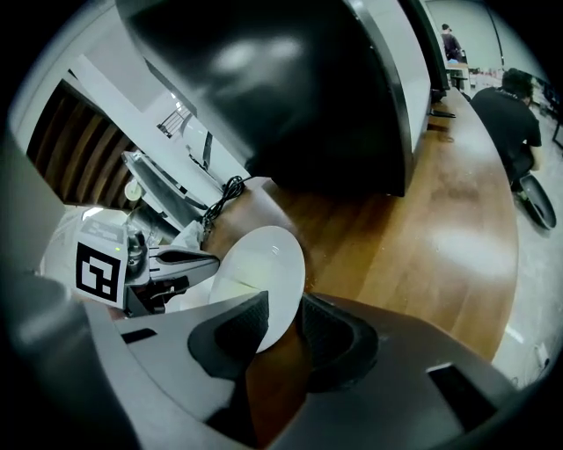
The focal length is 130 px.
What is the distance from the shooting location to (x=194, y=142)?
130.6 cm

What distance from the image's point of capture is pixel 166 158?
0.983 metres

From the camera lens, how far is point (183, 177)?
3.777ft

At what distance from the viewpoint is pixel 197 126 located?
1.162 metres
